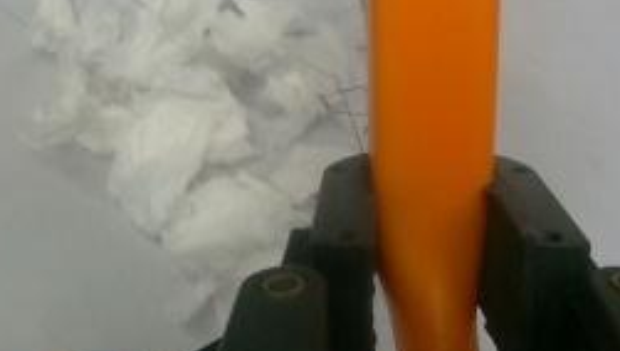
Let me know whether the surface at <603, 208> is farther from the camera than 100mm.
yes
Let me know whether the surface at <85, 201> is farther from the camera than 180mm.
yes
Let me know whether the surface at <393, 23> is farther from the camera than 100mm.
no
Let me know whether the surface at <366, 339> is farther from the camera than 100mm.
no
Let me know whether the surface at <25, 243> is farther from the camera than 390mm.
no
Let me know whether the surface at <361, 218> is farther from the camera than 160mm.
no
